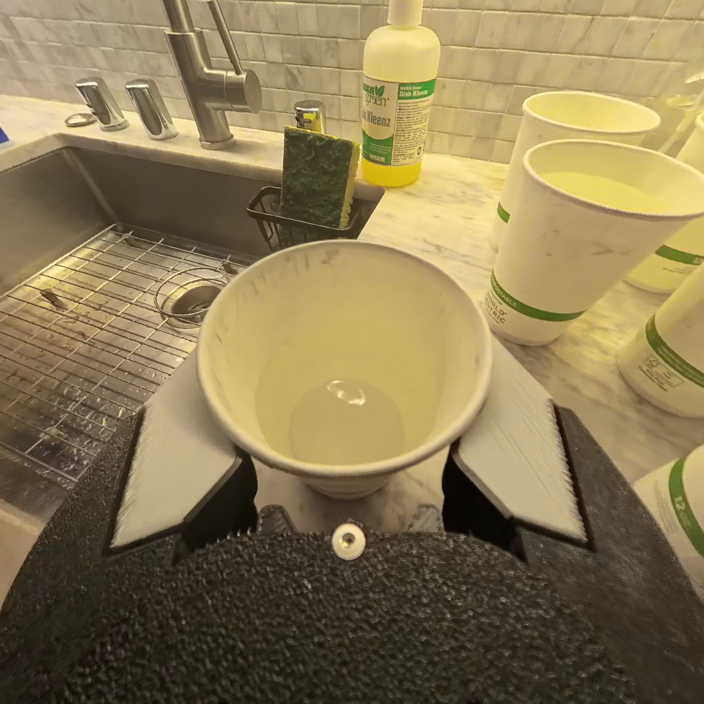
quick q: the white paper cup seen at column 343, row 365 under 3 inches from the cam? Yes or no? no
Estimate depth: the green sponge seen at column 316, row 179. 14.9 inches
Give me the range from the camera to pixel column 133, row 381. 16.1 inches
